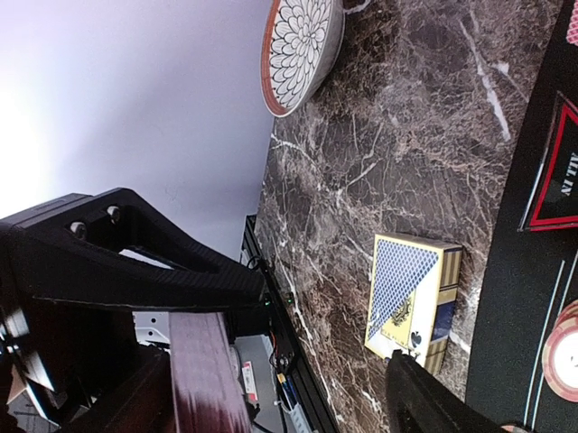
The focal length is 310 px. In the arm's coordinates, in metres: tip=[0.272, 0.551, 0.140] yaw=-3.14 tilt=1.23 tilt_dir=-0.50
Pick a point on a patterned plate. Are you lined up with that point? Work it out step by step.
Patterned plate: pixel (303, 32)
Where the gripper would land if it went straight down: (490, 311)
Error right in the picture: about -0.209 m
Error up in the picture: about 0.289 m
Picture right, in the arm's axes = (cos(yaw), sin(yaw)) = (cos(-3.14), sin(-3.14)) = (-1.000, -0.002)
Picture up, in the arm's axes = (-sin(yaw), cos(yaw)) = (0.002, -1.000)
Move = error right * picture right + error up * picture up = -0.209 * (-1.000, -0.002) + 0.289 * (0.002, -1.000) = (0.210, -0.289) m
Target = tip + move = (0.272, 0.551) + (0.210, -0.289) = (0.482, 0.262) m
Length of the move = sqrt(0.210^2 + (-0.289)^2) = 0.357 m
Lined up (within 0.02 m)? 0.357 >= 0.02, so no
